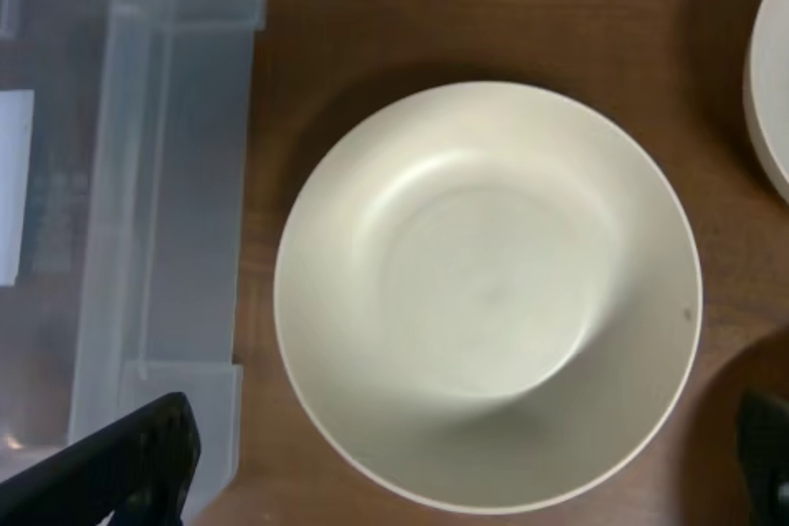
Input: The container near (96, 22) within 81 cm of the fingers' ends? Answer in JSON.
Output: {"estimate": true}
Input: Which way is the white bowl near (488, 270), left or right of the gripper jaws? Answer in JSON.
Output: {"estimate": "right"}
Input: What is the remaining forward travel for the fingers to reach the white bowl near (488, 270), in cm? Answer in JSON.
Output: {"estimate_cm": 19.3}
